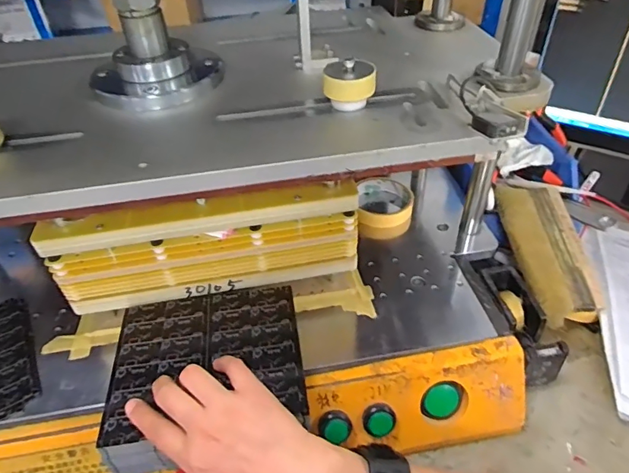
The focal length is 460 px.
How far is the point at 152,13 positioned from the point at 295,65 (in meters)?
0.147

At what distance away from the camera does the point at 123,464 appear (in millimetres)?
364

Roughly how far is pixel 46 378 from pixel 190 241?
19.7 centimetres

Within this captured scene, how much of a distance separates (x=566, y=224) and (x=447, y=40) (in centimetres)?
27.8

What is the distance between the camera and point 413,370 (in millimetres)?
442

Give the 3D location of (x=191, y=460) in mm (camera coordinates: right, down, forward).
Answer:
(-87, 158, 324)

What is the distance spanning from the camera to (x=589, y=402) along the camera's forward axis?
49.4 centimetres

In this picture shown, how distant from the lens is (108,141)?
0.410 metres

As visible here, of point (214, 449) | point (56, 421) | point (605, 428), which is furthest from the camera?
point (605, 428)

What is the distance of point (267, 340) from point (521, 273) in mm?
321

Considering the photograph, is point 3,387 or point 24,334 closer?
point 3,387

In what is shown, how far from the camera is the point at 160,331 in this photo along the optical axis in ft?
1.426

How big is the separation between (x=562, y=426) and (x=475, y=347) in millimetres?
133

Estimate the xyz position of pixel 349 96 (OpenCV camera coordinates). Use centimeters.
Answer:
(3.2, -12.7, 41.7)

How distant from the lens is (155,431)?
1.131ft

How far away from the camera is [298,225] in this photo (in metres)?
0.445

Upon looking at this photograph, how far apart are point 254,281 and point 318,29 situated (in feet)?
1.153

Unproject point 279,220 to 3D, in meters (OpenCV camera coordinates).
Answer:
(-0.033, -0.016, 0.436)

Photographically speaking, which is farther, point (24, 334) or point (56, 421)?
point (24, 334)

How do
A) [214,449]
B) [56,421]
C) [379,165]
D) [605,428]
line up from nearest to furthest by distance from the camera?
1. [214,449]
2. [379,165]
3. [56,421]
4. [605,428]

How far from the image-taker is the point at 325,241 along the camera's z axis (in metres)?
0.462

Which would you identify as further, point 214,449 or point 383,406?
point 383,406

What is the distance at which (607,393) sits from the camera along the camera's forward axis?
497mm
